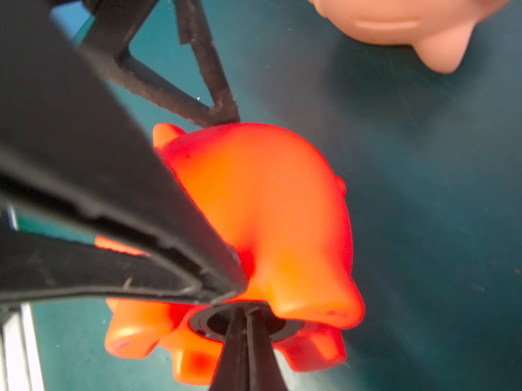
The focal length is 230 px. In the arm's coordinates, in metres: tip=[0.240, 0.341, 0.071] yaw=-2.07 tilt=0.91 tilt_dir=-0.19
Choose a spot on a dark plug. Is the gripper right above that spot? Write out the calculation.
Dark plug: at (208, 323)
Spot straight below the gripper: (276, 314)
Gap right in the image ≈ -0.009 m
Gap up in the image ≈ 0.001 m
Image right, in the arm's axes = (cos(yaw), sin(yaw)) = (cos(-2.07), sin(-2.07)) = (-0.479, -0.878)
Image up, in the arm's axes = (-sin(yaw), cos(yaw)) = (0.878, -0.479)
Move = gap right × image right + gap up × image up = -0.009 × (-0.479, -0.878) + 0.001 × (0.878, -0.479) = (0.005, 0.007) m
New position = tip + move = (0.240, 0.341) + (0.005, 0.007) = (0.245, 0.348) m
Length of the move = √(0.005² + 0.007²) = 0.009 m
Lined up (within 0.02 m)? 0.009 < 0.02, so yes
